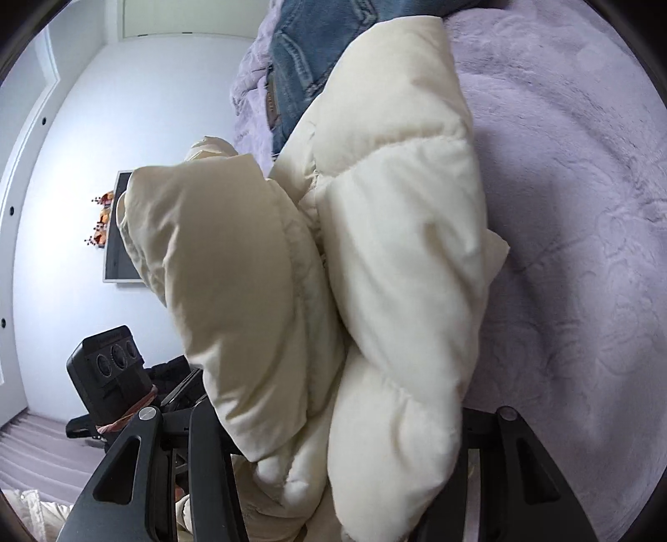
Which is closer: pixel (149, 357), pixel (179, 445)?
pixel (179, 445)

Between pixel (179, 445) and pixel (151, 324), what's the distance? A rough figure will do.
roughly 1827 mm

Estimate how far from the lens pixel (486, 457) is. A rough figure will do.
roughly 63 mm

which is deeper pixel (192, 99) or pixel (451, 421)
pixel (192, 99)

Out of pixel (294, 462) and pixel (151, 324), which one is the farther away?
pixel (151, 324)

